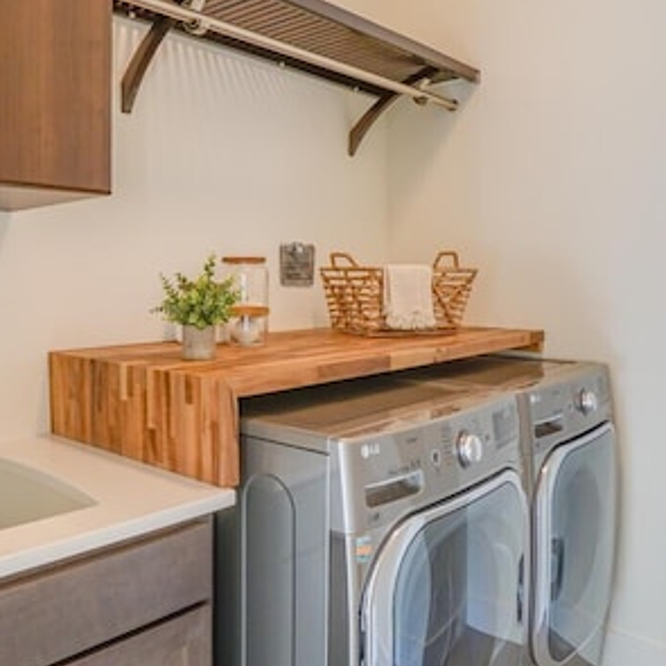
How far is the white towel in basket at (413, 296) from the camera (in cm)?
210.0
